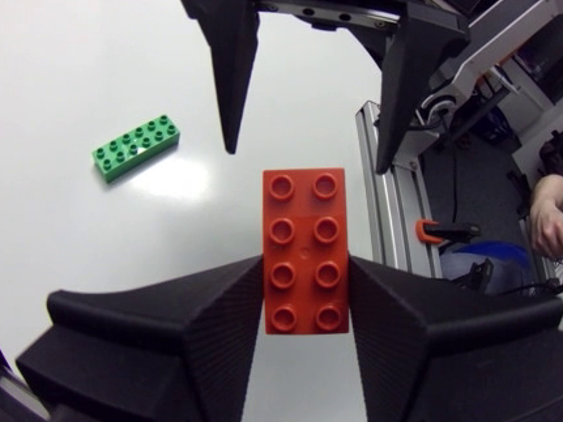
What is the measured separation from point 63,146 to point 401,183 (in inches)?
16.11

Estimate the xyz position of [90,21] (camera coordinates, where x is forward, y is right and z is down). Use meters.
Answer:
(0.336, -0.323, -0.295)

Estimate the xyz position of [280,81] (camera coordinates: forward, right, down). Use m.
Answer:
(0.421, -0.004, -0.195)

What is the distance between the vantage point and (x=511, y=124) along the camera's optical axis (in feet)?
7.97

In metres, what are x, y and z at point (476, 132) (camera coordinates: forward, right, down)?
(2.153, 1.720, -0.665)

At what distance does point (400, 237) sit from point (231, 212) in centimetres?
18.9

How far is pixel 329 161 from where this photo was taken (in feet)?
1.26

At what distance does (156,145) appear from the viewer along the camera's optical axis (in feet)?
0.92

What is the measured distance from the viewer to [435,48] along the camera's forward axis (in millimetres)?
107

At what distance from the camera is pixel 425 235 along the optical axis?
12.71 inches

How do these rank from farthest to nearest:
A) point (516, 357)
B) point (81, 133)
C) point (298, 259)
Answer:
point (81, 133) > point (298, 259) > point (516, 357)

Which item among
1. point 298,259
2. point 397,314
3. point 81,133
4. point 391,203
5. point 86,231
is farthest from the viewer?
point 391,203

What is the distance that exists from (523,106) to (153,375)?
348.8 cm

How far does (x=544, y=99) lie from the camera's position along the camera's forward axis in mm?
2035

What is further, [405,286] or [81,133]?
[81,133]

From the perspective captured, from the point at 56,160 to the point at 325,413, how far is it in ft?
1.23

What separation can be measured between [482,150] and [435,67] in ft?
8.87

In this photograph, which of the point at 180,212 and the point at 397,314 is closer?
the point at 397,314

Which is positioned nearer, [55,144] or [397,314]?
[397,314]

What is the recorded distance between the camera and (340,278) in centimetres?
10.7

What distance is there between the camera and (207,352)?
5.3cm

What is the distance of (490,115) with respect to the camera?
80.23 inches

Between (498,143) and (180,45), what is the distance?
2896 millimetres
